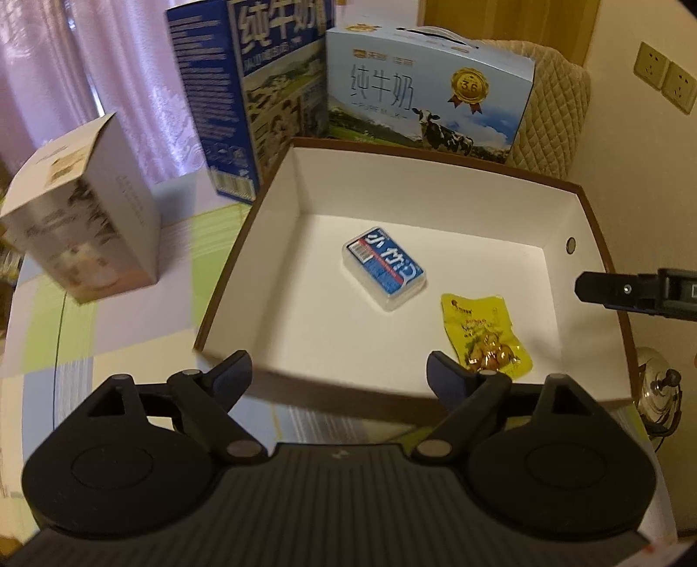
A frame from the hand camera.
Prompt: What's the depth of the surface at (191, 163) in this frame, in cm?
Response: 128.2 centimetres

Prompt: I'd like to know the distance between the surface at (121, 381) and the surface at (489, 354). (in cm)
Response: 30.3 centimetres

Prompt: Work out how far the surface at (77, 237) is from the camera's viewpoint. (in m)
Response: 0.255 metres

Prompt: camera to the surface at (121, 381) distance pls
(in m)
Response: 0.080 metres

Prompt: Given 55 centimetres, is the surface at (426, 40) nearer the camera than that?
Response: Yes

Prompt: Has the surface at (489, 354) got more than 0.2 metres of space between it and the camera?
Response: Yes

